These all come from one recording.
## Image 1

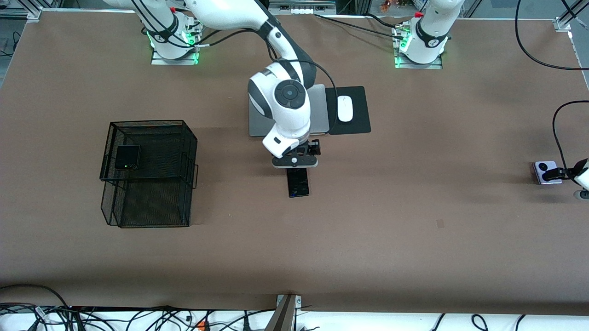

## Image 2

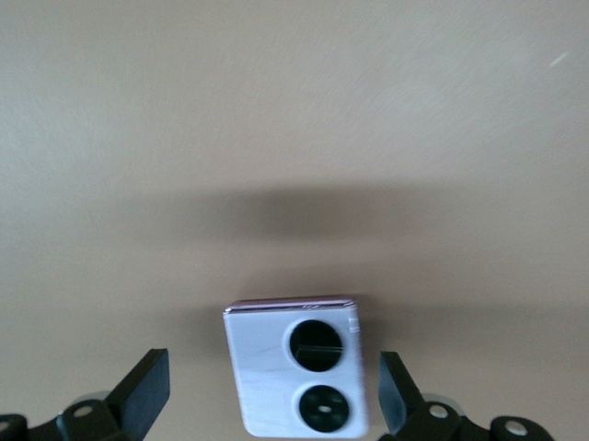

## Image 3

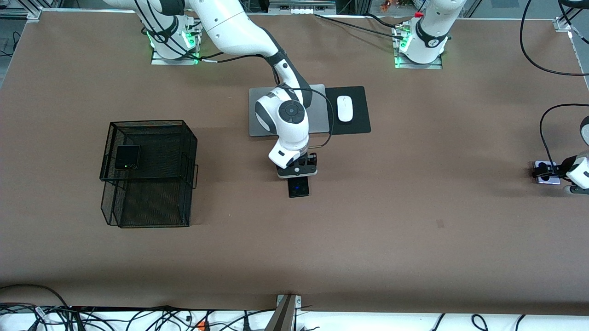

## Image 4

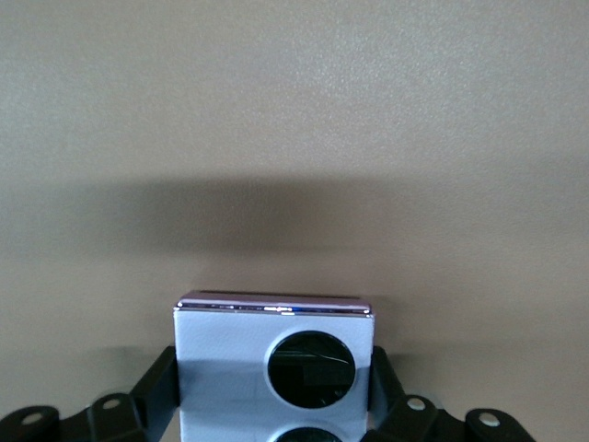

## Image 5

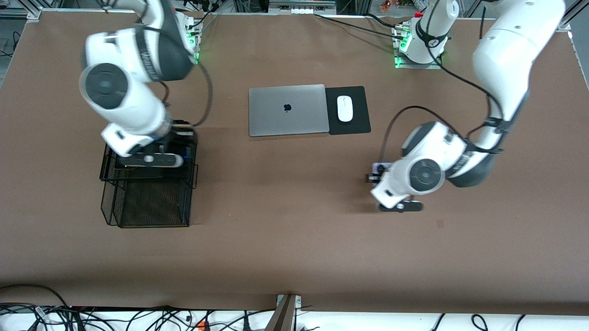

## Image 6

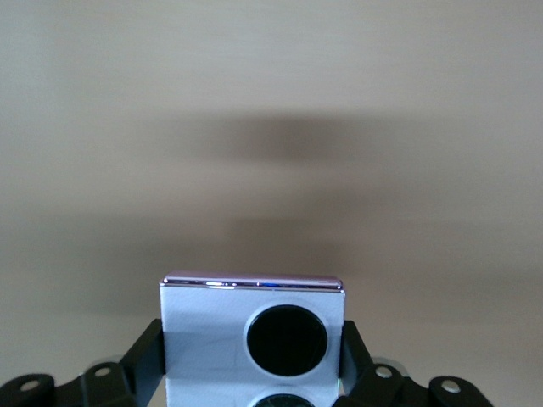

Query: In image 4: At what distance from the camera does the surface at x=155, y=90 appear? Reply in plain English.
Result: The depth is 0.124m.
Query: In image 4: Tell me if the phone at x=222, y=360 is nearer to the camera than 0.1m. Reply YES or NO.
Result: NO
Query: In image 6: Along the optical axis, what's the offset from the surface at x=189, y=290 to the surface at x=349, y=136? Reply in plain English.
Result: The surface at x=349, y=136 is farther by 0.088m.
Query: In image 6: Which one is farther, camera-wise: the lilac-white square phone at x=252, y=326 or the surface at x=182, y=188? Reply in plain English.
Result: The surface at x=182, y=188 is further away.
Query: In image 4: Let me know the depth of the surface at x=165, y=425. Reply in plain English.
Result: It's about 0.132m away.
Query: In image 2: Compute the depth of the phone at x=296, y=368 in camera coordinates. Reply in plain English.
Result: That's 0.197m.
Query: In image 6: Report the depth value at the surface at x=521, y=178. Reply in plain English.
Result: About 0.227m.
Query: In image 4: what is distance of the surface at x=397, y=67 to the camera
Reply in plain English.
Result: 0.120m, roughly.
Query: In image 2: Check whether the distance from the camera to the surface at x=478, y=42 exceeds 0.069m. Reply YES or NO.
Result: YES
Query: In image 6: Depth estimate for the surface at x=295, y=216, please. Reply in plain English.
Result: 0.242m from the camera.
